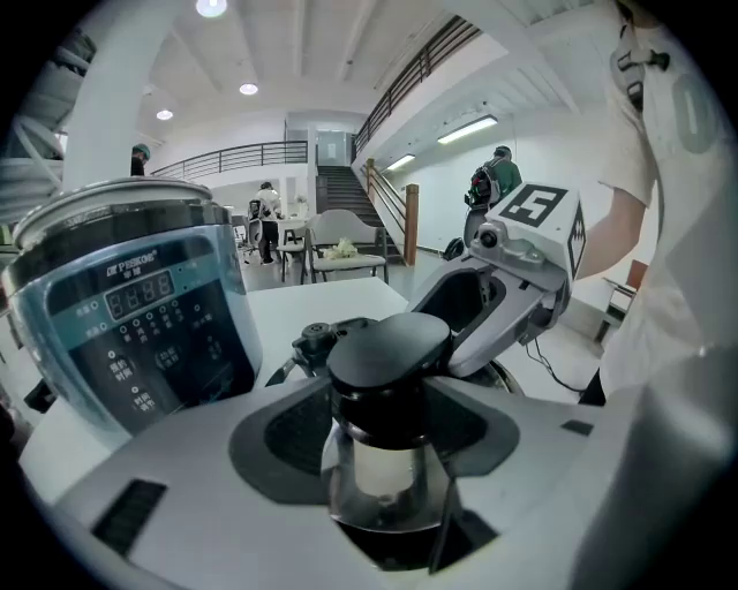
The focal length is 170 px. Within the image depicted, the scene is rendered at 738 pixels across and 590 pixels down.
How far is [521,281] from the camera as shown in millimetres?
114

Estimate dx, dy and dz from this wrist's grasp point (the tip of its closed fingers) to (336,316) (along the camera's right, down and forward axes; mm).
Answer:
(-89, -2, 248)

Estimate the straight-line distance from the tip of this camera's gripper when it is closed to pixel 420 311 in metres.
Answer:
0.07

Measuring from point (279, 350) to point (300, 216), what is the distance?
2.54 m

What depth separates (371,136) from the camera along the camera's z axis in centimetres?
363.0

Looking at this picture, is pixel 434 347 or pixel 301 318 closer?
pixel 434 347

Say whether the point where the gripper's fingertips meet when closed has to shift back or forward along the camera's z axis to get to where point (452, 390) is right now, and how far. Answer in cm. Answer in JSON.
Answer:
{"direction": "back", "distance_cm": 4.3}

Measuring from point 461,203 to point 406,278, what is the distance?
209.9 centimetres

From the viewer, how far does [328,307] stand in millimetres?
395

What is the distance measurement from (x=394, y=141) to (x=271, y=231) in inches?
121.47

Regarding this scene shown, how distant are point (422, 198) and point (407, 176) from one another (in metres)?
1.02

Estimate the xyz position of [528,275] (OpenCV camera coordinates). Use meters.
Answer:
(0.121, -0.012, 0.110)

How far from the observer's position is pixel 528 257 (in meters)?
0.11

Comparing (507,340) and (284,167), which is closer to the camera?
(507,340)

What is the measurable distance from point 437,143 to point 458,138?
0.61 m

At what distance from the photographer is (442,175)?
3.28 meters

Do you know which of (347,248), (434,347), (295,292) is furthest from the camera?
(347,248)

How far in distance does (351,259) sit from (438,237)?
133.79 inches

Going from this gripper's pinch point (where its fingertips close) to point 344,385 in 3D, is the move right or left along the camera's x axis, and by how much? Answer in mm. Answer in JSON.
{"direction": "left", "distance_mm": 25}

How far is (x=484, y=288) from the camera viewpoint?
0.16 metres

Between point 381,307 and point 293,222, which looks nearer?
point 381,307

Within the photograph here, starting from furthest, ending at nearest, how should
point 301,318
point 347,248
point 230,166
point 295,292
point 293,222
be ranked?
point 230,166, point 293,222, point 347,248, point 295,292, point 301,318

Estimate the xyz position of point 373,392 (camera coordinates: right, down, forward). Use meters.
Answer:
(-0.001, 0.052, 0.083)

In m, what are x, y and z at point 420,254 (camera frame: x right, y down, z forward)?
(1.062, -0.884, 3.944)

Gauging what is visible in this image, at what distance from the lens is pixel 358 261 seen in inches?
39.59

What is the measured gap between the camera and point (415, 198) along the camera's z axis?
2.49 metres

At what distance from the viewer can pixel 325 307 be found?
39.1cm
